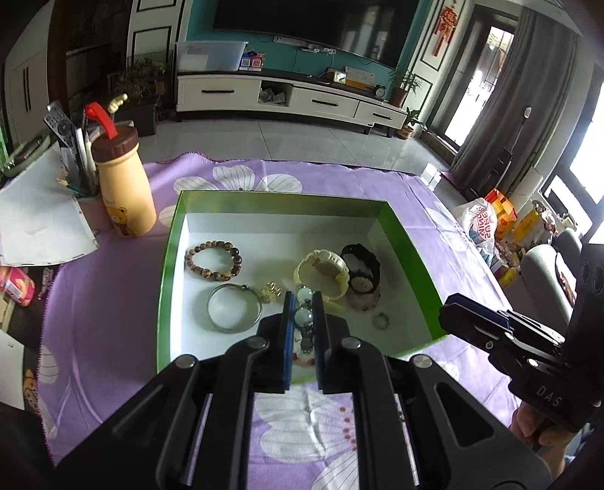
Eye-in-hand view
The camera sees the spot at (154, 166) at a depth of 0.358 metres.
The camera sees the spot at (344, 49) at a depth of 1.475 metres.
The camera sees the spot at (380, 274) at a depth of 0.317 metres.
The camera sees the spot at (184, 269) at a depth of 0.248 metres.
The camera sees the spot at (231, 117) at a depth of 1.544 metres.
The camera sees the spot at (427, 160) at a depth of 2.074 metres.
